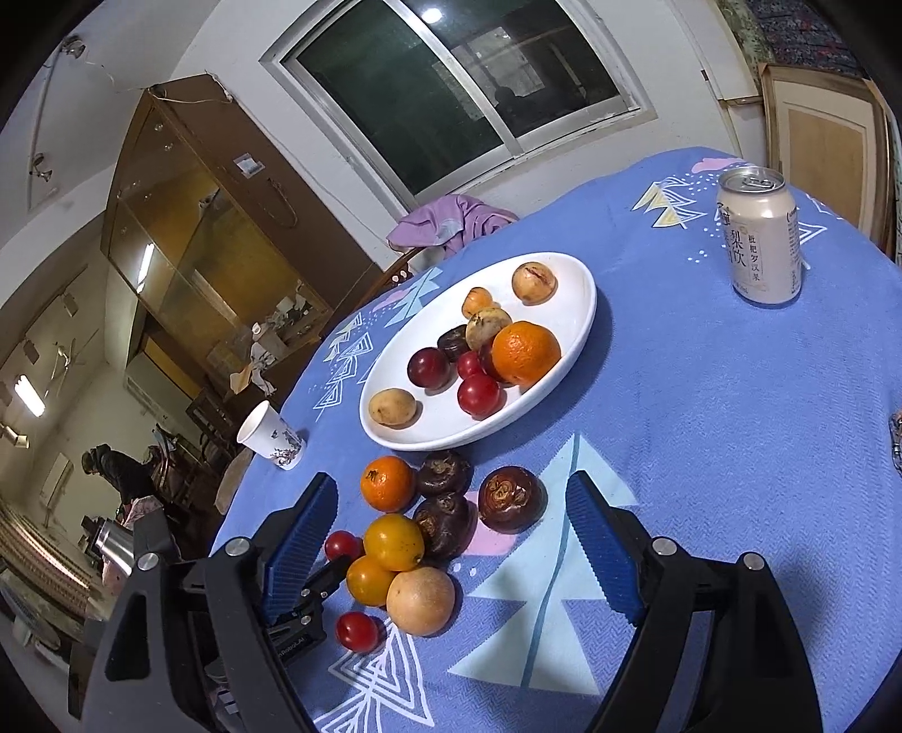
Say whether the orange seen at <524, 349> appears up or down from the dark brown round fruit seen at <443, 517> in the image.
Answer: up
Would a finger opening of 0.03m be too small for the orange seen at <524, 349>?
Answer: yes
